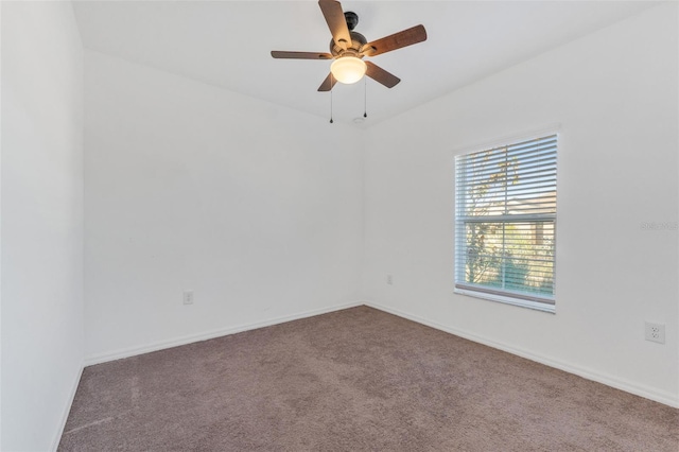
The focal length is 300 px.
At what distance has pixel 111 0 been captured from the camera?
1.87m

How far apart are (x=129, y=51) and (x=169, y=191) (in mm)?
1126

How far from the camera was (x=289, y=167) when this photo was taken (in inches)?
137

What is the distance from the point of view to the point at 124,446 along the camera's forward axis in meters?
1.51

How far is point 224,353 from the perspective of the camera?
2564 millimetres

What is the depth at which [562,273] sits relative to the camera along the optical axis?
2287mm

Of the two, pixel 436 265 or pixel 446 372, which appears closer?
pixel 446 372

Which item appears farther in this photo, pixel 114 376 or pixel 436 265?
pixel 436 265

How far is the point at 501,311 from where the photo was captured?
2668 millimetres

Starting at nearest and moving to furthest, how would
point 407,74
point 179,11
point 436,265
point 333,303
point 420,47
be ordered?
point 179,11 → point 420,47 → point 407,74 → point 436,265 → point 333,303

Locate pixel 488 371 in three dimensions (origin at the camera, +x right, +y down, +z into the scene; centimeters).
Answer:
(112, 110, 226)

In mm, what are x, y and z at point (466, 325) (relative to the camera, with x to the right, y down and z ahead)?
(1238, 968, 2941)

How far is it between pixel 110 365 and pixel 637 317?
376 cm

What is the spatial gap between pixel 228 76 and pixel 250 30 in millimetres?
767

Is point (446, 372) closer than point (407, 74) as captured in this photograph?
Yes

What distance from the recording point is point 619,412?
5.80 feet

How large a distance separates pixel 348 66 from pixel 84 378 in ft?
9.12

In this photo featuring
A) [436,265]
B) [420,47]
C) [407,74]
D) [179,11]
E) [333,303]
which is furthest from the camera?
[333,303]

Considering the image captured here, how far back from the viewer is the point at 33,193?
4.15 ft

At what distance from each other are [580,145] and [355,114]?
7.43 feet

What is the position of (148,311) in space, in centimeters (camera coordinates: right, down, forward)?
(-165, 73, 259)

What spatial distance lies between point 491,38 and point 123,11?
2.52 metres

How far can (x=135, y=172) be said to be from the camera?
2543 millimetres
